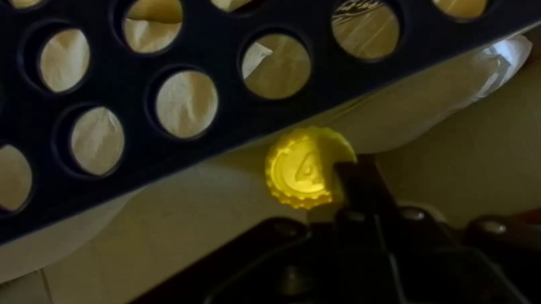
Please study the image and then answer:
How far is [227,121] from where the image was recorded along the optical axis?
0.564 ft

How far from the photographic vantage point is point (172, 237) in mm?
1437

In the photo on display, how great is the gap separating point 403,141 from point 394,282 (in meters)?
1.555

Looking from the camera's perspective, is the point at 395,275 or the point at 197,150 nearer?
the point at 395,275

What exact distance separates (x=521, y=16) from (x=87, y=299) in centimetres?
130.8

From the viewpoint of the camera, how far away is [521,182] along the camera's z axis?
1.684 meters

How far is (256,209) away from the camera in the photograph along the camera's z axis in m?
1.611

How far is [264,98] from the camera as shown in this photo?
17.0 centimetres

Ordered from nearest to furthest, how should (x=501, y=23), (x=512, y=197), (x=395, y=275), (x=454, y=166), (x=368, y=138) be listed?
1. (x=395, y=275)
2. (x=501, y=23)
3. (x=368, y=138)
4. (x=512, y=197)
5. (x=454, y=166)

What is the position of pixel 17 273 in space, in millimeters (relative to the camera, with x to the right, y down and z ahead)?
(-331, 159, 654)

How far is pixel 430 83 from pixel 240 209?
693 millimetres

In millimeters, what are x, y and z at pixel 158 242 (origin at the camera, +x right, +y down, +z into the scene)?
(-318, 257, 1412)

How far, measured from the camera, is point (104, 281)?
1.310 m

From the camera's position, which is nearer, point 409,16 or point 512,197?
point 409,16

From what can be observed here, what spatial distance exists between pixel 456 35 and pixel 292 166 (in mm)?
73

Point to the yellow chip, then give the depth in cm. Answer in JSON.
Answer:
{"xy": [303, 168], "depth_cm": 17.4}

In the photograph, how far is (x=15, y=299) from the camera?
117.0cm

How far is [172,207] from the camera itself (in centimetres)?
145.6
